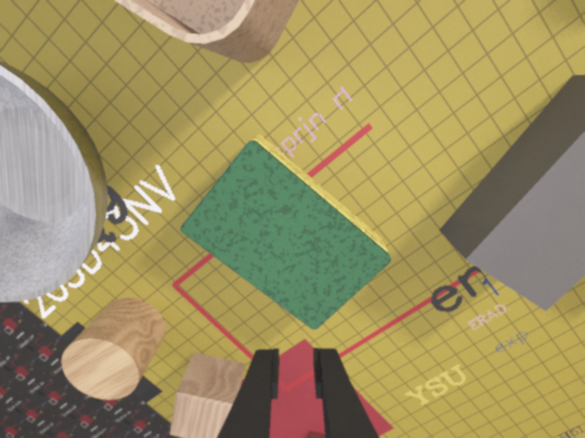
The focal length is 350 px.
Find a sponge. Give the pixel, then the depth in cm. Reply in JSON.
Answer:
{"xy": [286, 234], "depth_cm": 16.0}

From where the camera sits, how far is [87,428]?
4.643ft

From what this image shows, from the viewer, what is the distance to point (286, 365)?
0.716ft

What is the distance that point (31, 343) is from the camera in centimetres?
127.5

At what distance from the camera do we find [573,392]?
0.215 metres

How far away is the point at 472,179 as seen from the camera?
172 millimetres

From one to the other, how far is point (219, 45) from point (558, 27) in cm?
14.5

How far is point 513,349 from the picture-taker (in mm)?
206

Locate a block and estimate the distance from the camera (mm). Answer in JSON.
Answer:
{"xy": [532, 206], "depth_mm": 141}

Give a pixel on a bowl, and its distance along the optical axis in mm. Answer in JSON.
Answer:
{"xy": [45, 189], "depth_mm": 180}

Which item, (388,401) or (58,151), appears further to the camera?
(388,401)

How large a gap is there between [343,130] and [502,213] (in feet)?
0.255

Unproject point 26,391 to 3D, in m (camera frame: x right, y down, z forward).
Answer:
(-1.030, 0.672, 1.360)

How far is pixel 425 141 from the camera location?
167mm

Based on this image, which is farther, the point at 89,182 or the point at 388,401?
the point at 388,401

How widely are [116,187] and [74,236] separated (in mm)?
32

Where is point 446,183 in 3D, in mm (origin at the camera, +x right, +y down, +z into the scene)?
(76, -17, 174)

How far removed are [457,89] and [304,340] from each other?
157 mm

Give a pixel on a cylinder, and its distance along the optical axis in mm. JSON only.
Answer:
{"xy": [114, 349], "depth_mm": 174}

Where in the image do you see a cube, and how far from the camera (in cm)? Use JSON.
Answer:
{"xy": [206, 396], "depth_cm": 19.0}

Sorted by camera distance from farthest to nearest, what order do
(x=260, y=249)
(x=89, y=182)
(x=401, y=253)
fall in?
(x=401, y=253), (x=260, y=249), (x=89, y=182)

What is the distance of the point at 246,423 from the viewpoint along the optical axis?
0.080m
